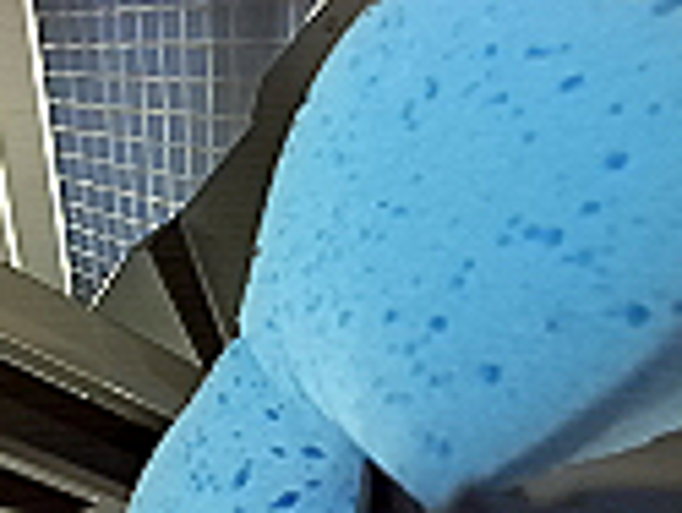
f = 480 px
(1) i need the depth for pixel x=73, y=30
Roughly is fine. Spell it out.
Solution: Eight hundred eighty-four millimetres
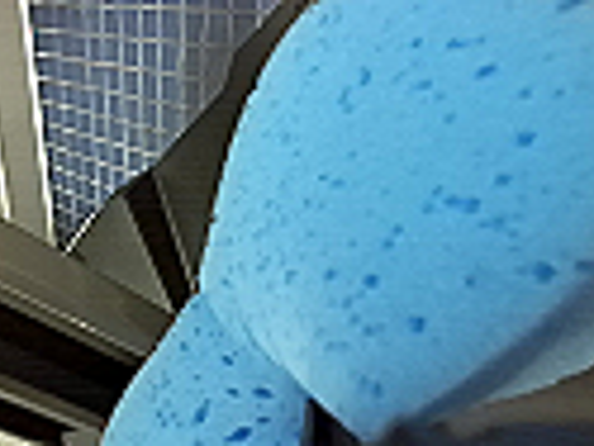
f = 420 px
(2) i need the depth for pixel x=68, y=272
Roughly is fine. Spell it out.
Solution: Two hundred twenty-nine millimetres
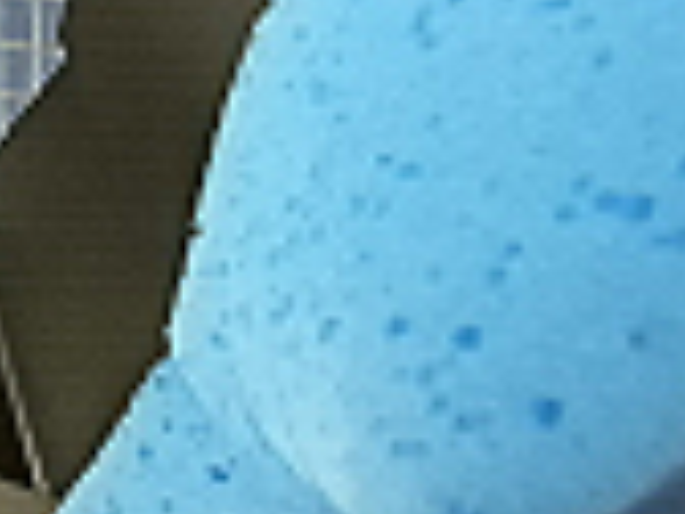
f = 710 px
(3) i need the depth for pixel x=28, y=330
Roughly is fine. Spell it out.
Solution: Three hundred ninety-eight millimetres
